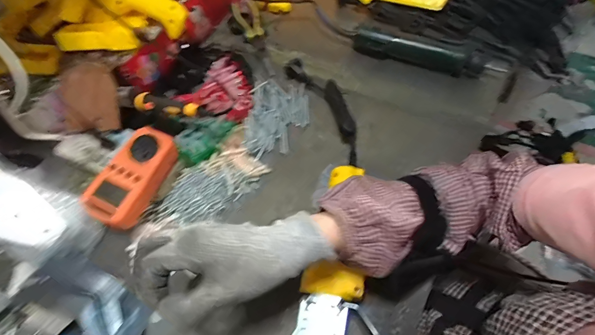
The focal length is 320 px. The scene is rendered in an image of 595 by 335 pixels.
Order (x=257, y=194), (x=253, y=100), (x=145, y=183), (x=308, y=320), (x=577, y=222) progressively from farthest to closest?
(x=253, y=100) > (x=257, y=194) > (x=145, y=183) > (x=308, y=320) > (x=577, y=222)

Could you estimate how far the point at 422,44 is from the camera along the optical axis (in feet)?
1.648

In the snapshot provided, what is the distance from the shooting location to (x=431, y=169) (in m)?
0.327

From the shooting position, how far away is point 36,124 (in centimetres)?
44.1

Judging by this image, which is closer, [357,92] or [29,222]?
[29,222]

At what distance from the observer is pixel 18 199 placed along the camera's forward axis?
36.5 cm

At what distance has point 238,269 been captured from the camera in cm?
25.0

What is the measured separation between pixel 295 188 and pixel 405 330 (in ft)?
0.713

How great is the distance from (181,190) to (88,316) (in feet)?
0.584

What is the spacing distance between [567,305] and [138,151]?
0.471m

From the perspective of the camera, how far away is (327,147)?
0.478 metres

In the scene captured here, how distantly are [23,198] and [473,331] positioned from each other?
1.912 ft

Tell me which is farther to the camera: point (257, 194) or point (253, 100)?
point (253, 100)

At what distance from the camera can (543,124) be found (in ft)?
4.053

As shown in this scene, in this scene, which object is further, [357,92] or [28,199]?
[357,92]

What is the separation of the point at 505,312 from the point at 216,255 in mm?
258

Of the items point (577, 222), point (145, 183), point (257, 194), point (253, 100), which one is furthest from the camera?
point (253, 100)

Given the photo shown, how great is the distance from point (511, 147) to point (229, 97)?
118.5 centimetres

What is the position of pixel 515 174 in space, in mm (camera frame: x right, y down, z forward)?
(192, 6, 282)

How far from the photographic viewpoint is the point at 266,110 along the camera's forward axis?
50.5 cm

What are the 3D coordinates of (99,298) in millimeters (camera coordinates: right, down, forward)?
(-218, 144, 348)

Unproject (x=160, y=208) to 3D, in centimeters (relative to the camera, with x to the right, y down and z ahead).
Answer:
(-18.9, 5.6, 44.0)

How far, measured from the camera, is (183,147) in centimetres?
44.3
